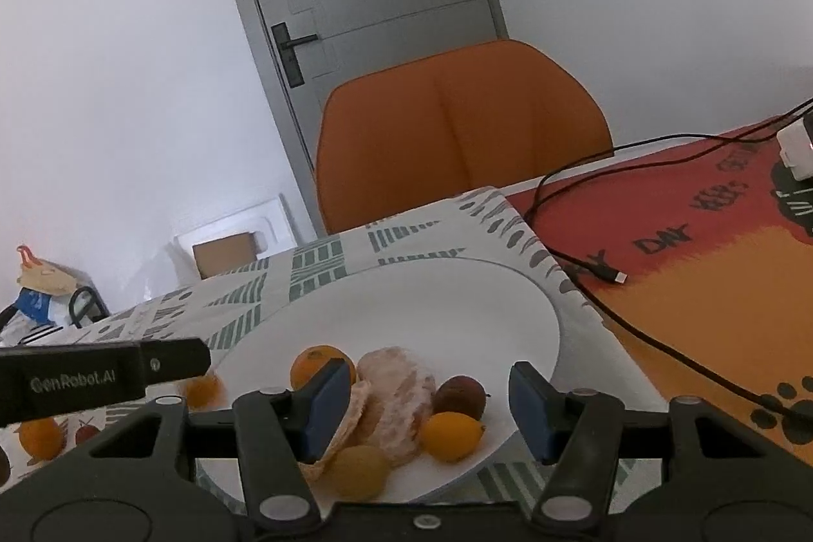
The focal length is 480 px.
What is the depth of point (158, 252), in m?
1.667
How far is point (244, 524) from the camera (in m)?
0.052
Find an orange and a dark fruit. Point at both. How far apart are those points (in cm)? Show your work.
Orange: at (42, 436), depth ≈ 26.8 cm
Dark fruit: at (460, 396), depth ≈ 21.7 cm
Offset in the image plane ≈ 33.1 cm
Depth offset = 26.8 − 21.7 = 5.1 cm
Distance = √(offset in the image plane² + depth offset²) = √(33.1² + 5.1²) = 33.5 cm
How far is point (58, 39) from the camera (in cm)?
128.8
